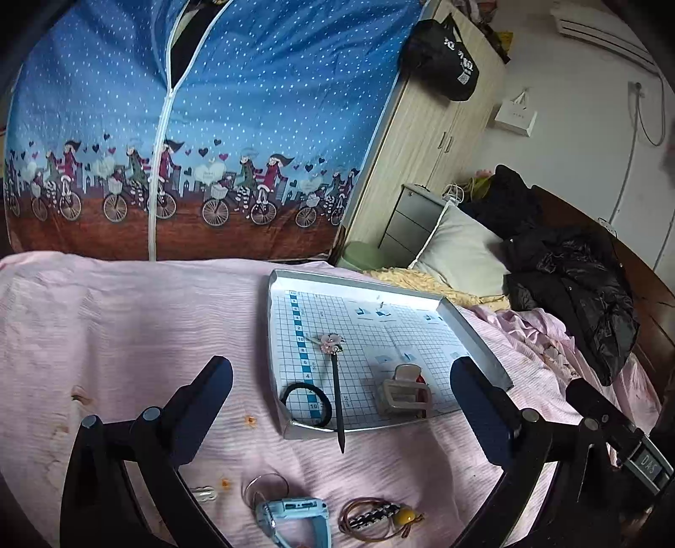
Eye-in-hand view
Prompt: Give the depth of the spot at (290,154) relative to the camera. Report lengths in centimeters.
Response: about 78 centimeters

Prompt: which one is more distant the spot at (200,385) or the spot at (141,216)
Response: the spot at (141,216)

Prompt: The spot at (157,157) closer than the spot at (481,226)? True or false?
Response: true

